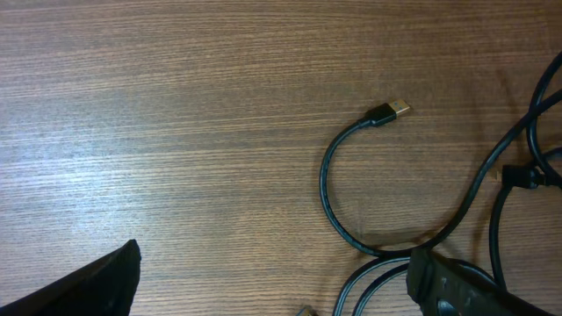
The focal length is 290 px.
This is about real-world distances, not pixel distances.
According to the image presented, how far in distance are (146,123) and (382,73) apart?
0.648ft

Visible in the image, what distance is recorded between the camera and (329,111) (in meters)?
0.230

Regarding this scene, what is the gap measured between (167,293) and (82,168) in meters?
0.121

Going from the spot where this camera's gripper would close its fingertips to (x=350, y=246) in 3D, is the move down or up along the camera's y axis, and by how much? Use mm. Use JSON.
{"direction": "down", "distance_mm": 34}

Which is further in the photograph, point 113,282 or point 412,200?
point 412,200

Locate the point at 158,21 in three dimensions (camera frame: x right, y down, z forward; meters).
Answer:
(-0.102, -0.116, 0.241)

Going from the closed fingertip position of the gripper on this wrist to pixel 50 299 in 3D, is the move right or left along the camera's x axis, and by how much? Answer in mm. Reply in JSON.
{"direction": "left", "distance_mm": 48}

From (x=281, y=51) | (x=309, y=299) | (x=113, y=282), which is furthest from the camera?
(x=281, y=51)

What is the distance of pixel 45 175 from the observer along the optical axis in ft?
0.752

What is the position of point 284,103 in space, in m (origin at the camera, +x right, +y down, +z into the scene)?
(0.005, -0.044, 0.231)

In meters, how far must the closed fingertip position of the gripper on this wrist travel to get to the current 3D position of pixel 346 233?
0.132

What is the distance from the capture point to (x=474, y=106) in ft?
0.748

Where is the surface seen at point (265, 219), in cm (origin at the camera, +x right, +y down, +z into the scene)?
(-1.0, 4.9, 22.2)

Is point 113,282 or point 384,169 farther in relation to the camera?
point 384,169

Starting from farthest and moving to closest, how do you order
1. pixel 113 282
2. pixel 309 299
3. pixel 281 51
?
pixel 281 51, pixel 309 299, pixel 113 282

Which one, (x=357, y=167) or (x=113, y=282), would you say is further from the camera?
(x=357, y=167)

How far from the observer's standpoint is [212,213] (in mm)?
224

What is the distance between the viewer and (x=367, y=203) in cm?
22.2

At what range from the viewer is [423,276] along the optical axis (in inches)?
3.50

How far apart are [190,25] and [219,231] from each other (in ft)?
0.568

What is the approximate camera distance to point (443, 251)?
0.713ft

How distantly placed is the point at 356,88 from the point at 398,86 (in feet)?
0.110

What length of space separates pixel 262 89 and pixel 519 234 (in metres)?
0.230

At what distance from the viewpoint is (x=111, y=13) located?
0.242 metres

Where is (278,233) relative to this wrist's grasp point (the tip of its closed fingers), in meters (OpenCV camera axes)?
(0.001, 0.025, 0.126)

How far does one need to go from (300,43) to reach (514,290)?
9.99 inches

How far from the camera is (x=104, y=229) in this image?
8.82 inches
